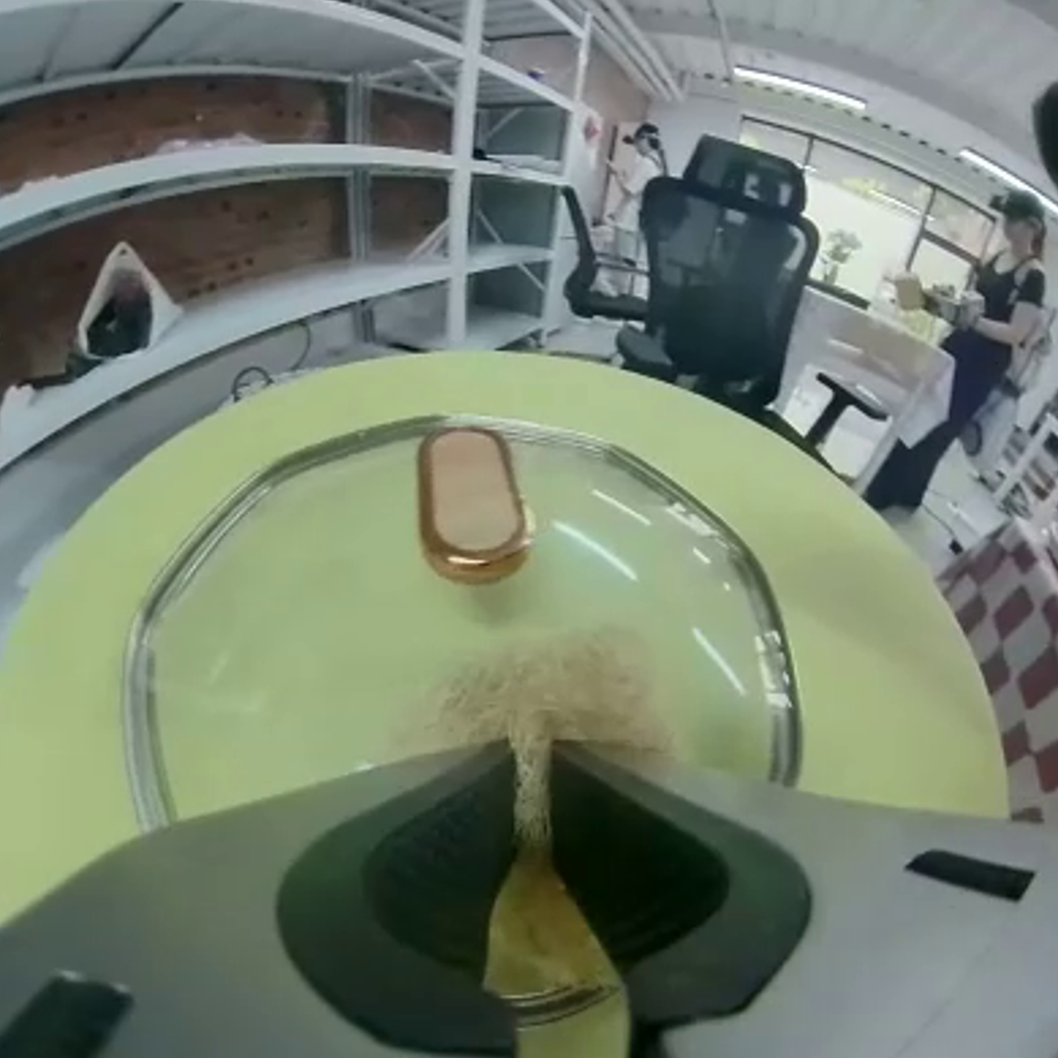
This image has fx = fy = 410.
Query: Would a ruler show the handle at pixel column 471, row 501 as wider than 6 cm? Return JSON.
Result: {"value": false}
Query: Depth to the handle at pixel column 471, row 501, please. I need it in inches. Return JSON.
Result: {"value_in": 5.1}
